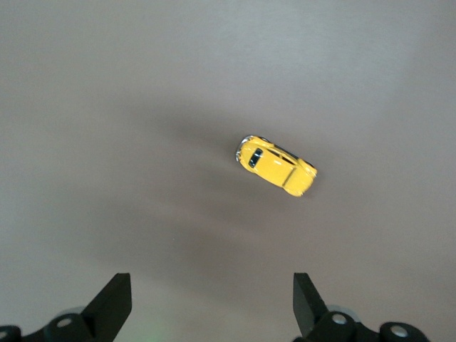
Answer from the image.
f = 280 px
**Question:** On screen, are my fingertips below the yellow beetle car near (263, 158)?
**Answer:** yes

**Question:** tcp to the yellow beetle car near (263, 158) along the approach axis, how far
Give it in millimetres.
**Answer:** approximately 191 millimetres

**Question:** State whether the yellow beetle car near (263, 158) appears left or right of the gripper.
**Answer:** right

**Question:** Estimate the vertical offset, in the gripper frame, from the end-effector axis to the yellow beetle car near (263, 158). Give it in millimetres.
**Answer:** 65 millimetres up

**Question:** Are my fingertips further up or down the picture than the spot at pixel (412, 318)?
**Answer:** up

